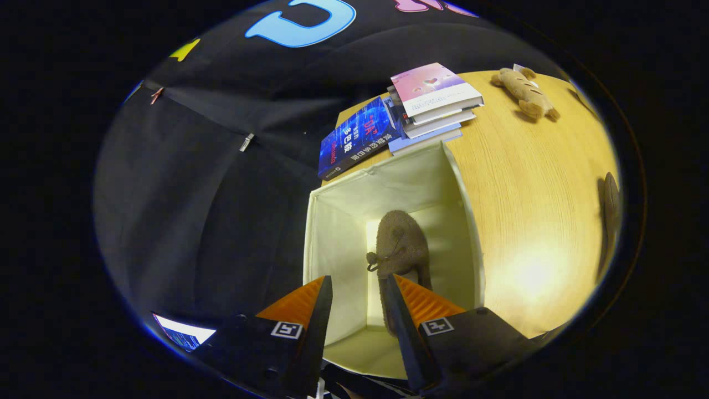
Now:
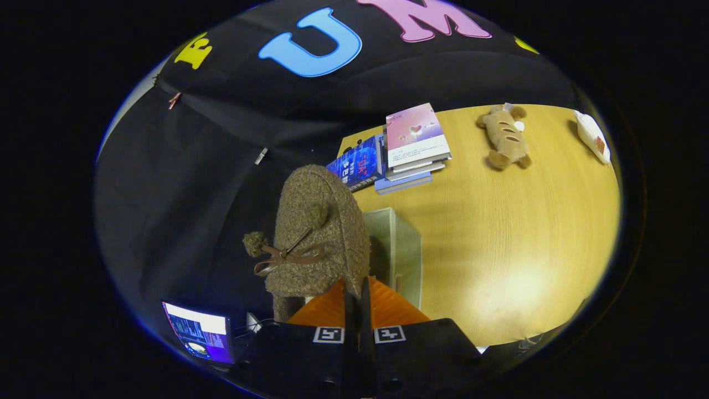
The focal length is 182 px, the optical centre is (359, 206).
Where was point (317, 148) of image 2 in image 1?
[309, 131]
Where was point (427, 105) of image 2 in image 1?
[436, 64]
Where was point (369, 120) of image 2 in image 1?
[368, 92]
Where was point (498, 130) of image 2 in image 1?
[518, 84]
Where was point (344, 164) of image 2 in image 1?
[345, 131]
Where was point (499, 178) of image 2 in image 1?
[536, 129]
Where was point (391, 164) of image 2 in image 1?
[411, 113]
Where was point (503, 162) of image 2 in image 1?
[537, 111]
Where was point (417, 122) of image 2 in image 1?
[431, 76]
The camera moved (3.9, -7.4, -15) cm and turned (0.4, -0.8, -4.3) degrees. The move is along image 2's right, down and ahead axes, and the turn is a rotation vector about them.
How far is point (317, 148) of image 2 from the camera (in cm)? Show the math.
In image 1: (309, 131)
Lens distortion: too large to triangulate
Depth by eye ≈ 101.0 cm
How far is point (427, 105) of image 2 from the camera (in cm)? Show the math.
In image 1: (436, 64)
Lens distortion: too large to triangulate
Depth by eye ≈ 46.9 cm
